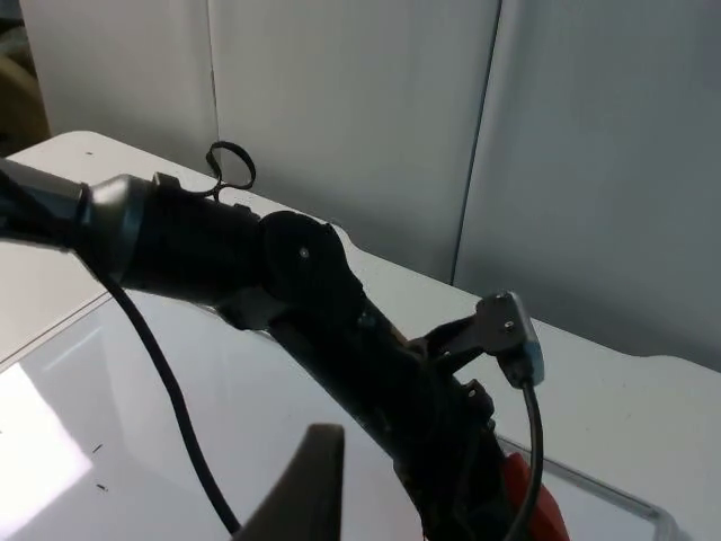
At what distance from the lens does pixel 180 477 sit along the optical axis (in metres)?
0.56

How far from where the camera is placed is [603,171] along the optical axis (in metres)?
0.71

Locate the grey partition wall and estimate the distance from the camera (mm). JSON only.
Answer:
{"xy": [361, 125], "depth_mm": 842}

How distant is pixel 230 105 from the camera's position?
3.113ft

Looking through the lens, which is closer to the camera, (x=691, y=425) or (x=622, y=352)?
(x=691, y=425)

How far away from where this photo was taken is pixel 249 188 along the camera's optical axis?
1012 millimetres

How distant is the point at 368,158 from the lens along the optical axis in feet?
2.83

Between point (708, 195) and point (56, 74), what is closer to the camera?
point (708, 195)

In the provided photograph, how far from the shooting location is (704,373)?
717mm

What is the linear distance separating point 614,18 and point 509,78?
0.378 ft

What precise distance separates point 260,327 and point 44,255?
1.746 feet

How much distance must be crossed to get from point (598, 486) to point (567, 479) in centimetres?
2.6

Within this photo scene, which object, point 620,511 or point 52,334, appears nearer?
point 620,511

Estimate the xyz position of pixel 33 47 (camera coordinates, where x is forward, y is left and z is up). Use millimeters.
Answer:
(1119, 527, 393)

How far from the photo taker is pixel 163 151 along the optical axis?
107.2 cm

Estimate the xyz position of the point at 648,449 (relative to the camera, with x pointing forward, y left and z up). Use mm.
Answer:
(626, -261, -143)

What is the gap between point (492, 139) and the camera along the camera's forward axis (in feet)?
2.47

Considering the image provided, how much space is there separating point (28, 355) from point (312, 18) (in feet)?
1.57
